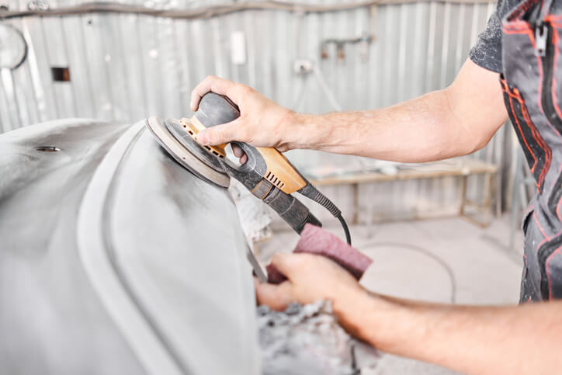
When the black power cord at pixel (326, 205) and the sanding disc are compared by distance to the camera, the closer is the sanding disc.
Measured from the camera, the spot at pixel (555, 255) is 49 cm away.
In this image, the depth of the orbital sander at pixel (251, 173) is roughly 64 cm.
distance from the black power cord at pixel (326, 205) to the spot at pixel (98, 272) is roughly 44 cm
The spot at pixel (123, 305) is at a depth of 32 cm.
